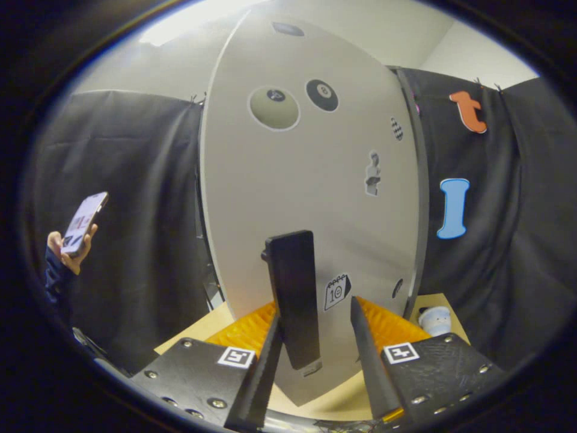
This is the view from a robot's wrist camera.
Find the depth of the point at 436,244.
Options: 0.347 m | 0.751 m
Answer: 0.751 m
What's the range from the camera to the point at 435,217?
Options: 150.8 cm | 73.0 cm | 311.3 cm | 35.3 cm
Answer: 73.0 cm
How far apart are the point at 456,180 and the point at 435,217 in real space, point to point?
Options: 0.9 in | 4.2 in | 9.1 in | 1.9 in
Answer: 9.1 in
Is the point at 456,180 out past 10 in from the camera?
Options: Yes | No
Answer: Yes
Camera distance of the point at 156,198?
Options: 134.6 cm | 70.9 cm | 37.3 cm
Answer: 70.9 cm
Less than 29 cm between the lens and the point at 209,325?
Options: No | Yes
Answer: No
